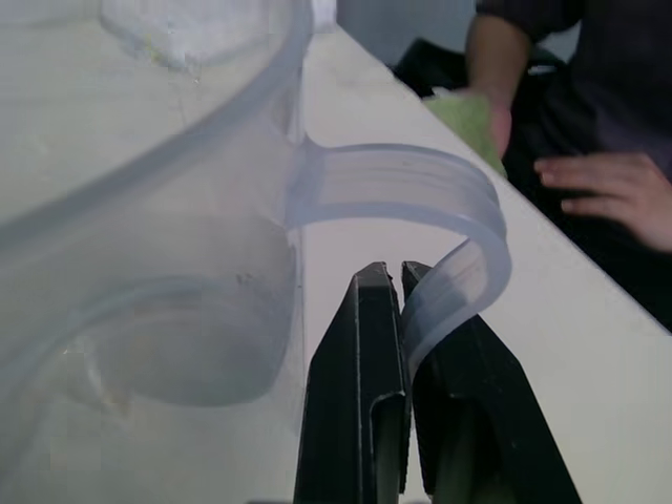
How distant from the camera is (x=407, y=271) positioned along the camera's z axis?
7.9cm

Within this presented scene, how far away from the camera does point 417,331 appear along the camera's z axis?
6.8cm

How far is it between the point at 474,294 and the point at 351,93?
0.28 m

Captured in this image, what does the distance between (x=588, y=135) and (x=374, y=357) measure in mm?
561

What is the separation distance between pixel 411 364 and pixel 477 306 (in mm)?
14

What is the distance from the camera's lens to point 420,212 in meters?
0.07

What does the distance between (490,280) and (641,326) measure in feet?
0.65

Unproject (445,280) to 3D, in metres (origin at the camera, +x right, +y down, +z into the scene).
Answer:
(0.020, 0.005, 0.071)

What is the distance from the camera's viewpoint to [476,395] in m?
0.06

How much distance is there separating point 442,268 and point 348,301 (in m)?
0.02

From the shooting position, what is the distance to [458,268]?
72 millimetres

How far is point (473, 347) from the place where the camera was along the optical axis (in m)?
0.06

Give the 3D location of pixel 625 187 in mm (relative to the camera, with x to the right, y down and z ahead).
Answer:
(288, -63, 403)

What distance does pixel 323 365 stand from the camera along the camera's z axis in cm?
6.4

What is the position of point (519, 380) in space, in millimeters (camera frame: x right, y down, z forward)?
(28, 19, 61)

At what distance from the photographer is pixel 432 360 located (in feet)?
0.21

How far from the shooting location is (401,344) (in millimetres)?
65
